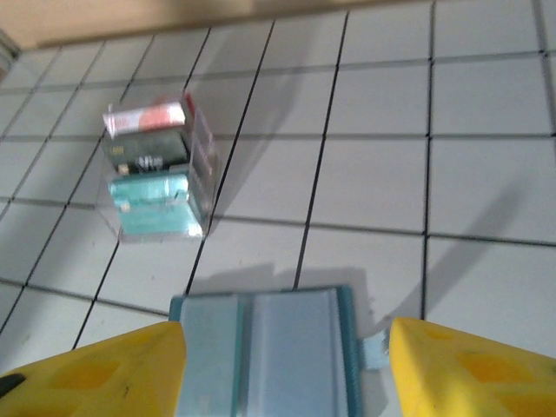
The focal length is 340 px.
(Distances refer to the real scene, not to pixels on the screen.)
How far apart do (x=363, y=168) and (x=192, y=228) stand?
0.172 meters

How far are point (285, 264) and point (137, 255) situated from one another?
156 mm

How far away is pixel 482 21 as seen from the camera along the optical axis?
36.5 cm

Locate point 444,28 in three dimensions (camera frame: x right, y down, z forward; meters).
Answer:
(0.185, -0.204, 0.376)

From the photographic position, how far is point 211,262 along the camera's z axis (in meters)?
0.320

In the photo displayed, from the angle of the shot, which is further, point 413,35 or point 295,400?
point 413,35

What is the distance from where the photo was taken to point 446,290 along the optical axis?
0.837 feet

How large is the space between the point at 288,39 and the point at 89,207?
1.052 ft

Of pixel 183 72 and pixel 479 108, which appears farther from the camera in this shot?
pixel 183 72

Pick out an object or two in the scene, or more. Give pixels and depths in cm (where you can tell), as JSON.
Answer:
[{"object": "card holder", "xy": [269, 347], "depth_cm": 26.4}, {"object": "clear box", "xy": [157, 173]}]

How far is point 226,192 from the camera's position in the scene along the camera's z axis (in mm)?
354

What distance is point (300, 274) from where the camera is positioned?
0.292m

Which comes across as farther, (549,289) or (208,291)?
(208,291)

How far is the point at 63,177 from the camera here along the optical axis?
0.436 metres

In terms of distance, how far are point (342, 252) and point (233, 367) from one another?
0.127 m

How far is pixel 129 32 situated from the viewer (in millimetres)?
579

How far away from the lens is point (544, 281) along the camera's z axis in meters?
0.241

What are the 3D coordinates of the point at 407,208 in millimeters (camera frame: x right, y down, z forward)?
(111, -3, 293)
